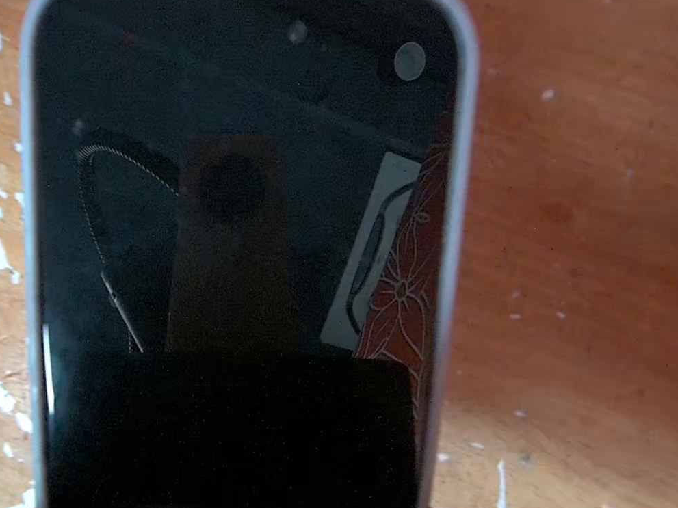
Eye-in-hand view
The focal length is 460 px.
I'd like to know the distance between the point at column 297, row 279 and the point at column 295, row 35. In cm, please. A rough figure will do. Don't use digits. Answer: four centimetres
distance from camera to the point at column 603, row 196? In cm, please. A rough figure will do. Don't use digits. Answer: sixteen centimetres
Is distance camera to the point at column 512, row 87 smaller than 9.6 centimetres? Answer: no
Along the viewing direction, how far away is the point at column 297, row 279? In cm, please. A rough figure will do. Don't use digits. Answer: eight centimetres
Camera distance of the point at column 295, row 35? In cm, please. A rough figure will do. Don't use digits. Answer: eight centimetres
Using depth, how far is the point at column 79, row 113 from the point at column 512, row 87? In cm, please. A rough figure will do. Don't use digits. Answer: thirteen centimetres
